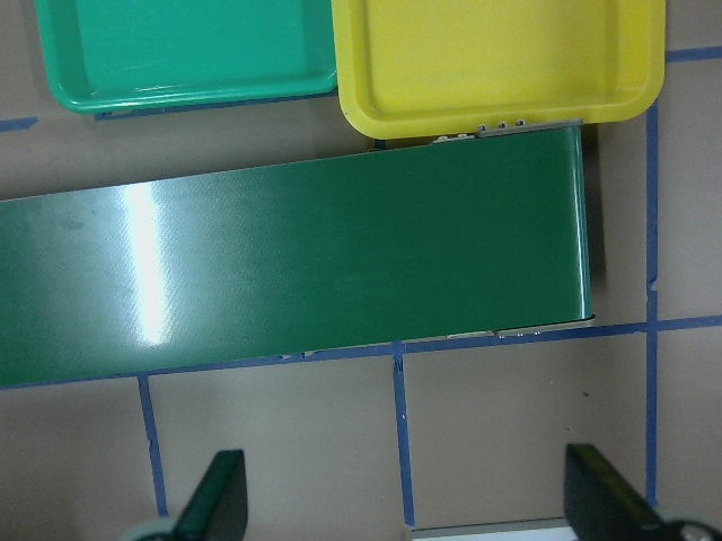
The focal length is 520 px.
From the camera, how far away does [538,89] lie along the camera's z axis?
455 millimetres

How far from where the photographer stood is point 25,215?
0.410 m

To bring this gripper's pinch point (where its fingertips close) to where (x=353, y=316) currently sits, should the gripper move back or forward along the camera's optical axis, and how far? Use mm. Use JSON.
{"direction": "forward", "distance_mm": 259}

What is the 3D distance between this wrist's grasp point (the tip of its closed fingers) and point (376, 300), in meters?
0.259

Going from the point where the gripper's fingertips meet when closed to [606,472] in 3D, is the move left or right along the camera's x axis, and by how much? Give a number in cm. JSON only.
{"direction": "right", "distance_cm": 4.7}

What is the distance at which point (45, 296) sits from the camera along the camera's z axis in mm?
421

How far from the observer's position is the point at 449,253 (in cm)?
41.1

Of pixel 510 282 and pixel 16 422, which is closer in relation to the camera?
pixel 510 282

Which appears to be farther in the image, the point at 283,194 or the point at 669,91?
the point at 669,91

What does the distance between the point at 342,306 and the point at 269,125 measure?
0.579 ft

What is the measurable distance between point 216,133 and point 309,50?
11.0 cm

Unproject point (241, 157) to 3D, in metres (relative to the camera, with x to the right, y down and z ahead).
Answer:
(-0.109, -0.102, 0.470)

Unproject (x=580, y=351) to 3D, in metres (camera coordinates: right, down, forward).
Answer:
(0.206, 0.076, 0.497)

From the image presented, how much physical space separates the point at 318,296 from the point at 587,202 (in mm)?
257

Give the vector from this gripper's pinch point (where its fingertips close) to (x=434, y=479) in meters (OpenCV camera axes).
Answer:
(0.059, 0.151, 0.362)

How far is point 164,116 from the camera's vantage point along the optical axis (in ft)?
1.521

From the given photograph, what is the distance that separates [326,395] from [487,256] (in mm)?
210

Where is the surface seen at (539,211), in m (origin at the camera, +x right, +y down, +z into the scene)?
(0.136, -0.046, 0.404)

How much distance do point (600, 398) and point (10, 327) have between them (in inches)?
20.73

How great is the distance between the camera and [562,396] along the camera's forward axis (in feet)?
1.657

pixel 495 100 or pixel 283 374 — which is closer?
pixel 495 100

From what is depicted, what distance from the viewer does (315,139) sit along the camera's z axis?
0.466 m

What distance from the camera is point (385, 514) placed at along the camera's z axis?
0.530m

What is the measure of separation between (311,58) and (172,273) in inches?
8.56

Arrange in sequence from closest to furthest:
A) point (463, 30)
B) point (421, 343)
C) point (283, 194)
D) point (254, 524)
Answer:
point (283, 194) → point (463, 30) → point (421, 343) → point (254, 524)

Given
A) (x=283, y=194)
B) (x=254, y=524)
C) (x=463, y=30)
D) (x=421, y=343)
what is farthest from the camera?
(x=254, y=524)

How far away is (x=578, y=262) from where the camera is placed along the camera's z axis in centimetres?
41.0
